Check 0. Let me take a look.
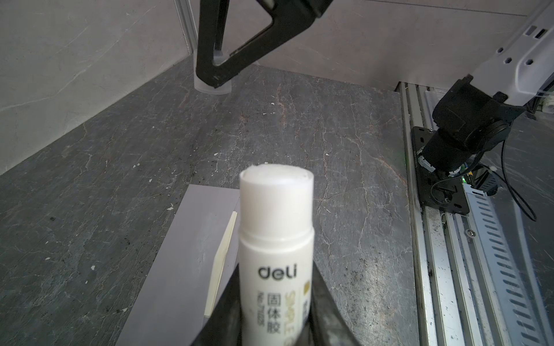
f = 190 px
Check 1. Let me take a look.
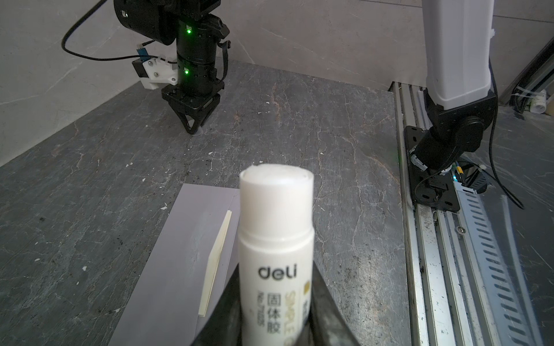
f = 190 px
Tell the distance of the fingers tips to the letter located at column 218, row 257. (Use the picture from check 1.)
I estimate 20.5 cm.
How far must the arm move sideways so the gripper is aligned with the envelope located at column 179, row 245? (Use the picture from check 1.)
My estimate is 13.6 cm to the left.
